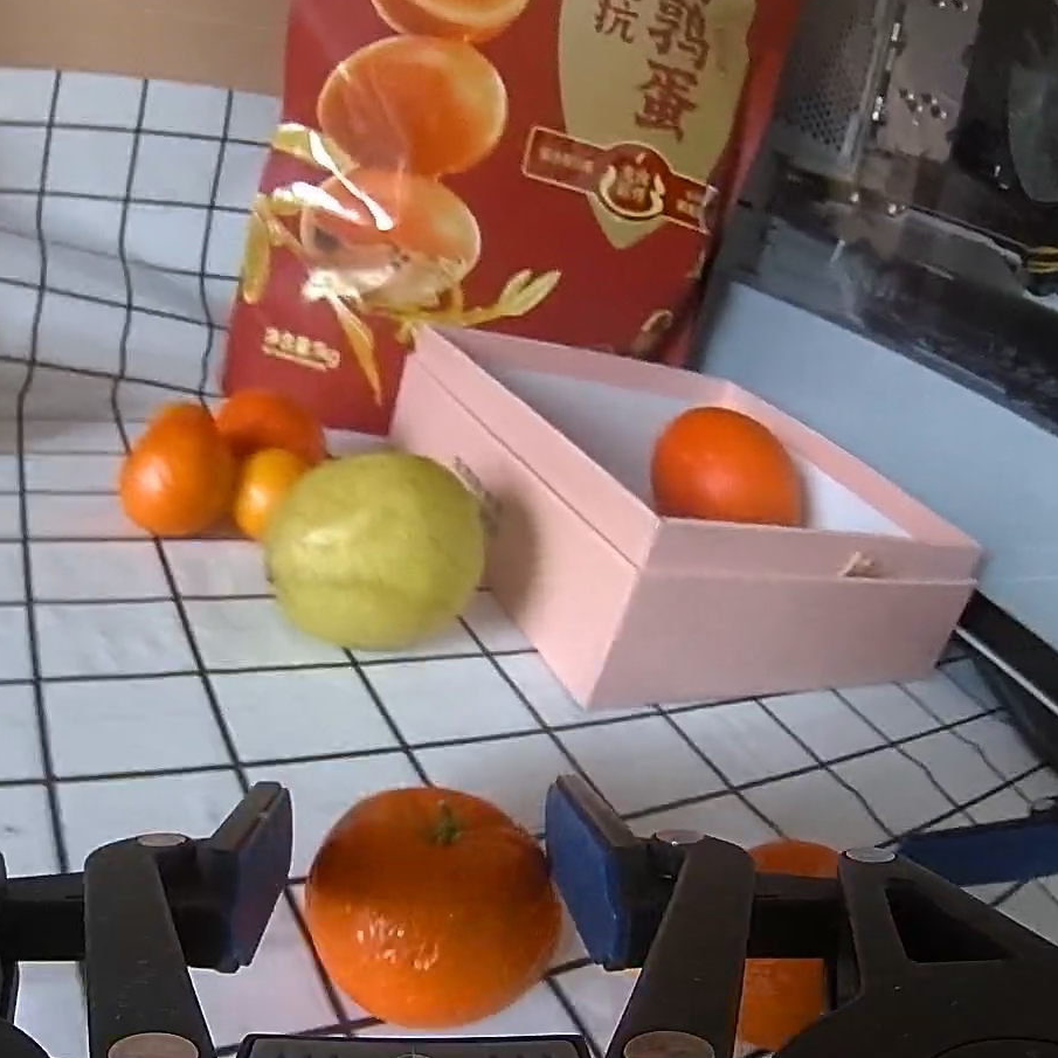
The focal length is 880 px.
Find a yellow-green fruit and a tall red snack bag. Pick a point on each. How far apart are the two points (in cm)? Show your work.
Yellow-green fruit: pixel (378, 543), depth ≈ 25.4 cm
Tall red snack bag: pixel (533, 57), depth ≈ 35.9 cm
Difference across the image ≈ 24.9 cm
Depth difference = 35.9 - 25.4 = 10.5 cm
Distance = sqrt(difference across the image^2 + depth difference^2) = sqrt(24.9^2 + 10.5^2) = 27.0 cm
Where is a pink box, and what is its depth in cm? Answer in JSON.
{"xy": [637, 606], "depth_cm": 25.4}
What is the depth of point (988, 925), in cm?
6.9
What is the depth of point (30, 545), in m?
0.280
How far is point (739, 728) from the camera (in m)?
0.282
